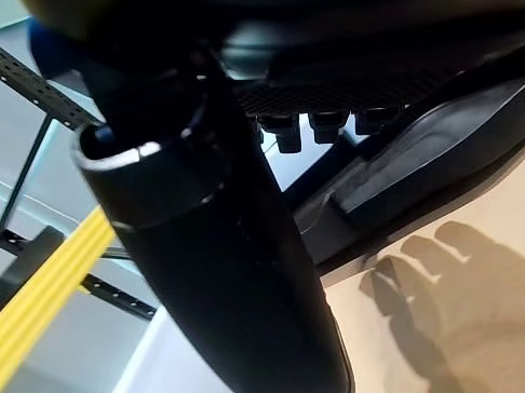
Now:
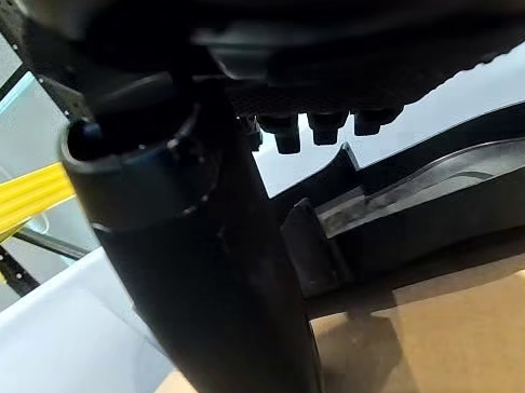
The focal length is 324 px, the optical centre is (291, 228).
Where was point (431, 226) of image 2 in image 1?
[415, 206]
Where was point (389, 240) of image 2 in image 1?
[394, 219]
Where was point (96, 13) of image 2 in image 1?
on the gripper
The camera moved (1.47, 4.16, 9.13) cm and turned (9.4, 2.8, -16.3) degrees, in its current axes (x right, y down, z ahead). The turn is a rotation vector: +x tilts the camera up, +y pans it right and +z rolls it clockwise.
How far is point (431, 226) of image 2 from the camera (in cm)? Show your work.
Same point in image 1: (415, 206)
Lens distortion: small
Corrected for the turn = (415, 206) rotated by (-9.4, -2.8, 16.3) degrees = (392, 292)
Parallax in y = 292 - 226 = 66 px
Pixels from centre = 292 - 228 = 64 px
Depth = (focal length × move down - pixels from centre × move ahead) / parallax = (324 × 4.16 - 64 × 9.13) / 66 = (1347.84 - 584.32) / 66 = 763.52 / 66 = 11.6 cm
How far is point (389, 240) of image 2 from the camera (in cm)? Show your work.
Same point in image 1: (394, 219)
Lens distortion: small
Corrected for the turn = (394, 219) rotated by (-9.4, -2.8, 16.3) degrees = (369, 299)
Parallax in y = 299 - 240 = 59 px
Pixels from centre = 299 - 228 = 71 px
Depth = (focal length × move down - pixels from centre × move ahead) / parallax = (324 × 4.16 - 71 × 9.13) / 59 = (1347.84 - 648.23) / 59 = 699.61 / 59 = 11.9 cm
